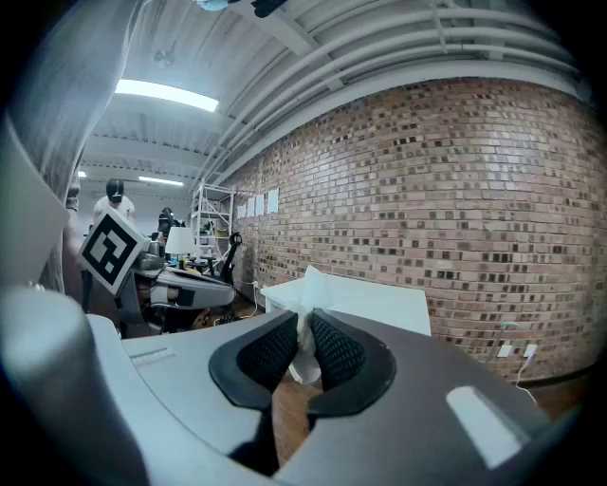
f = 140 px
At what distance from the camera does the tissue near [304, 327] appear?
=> Somewhere near 101 mm.
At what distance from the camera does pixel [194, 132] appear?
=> Somewhere near 1939 mm.
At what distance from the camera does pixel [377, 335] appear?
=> Somewhere near 63 mm.
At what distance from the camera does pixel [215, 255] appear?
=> Somewhere near 2309 mm.
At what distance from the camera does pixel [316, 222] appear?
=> Somewhere near 1277 mm.
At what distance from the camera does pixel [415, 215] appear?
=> Somewhere near 768 mm.
